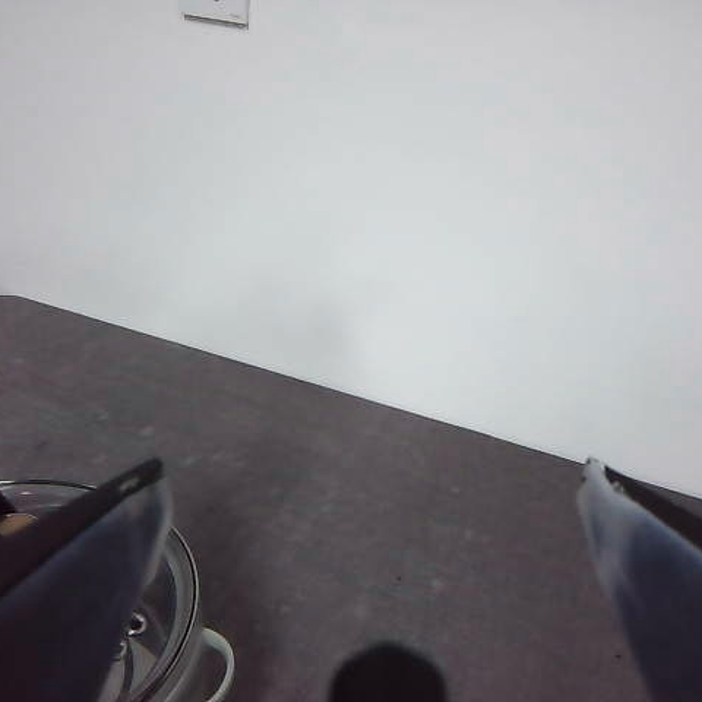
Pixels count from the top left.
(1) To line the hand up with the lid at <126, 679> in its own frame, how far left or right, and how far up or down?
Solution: Move 0.181 meters left and 0.325 meters down.
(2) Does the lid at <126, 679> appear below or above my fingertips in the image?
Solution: The lid at <126, 679> appears below the fingertips in the image.
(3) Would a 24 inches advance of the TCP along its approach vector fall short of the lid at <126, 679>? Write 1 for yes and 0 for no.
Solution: 0
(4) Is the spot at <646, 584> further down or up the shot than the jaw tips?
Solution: The spot at <646, 584> is further down in the shot.
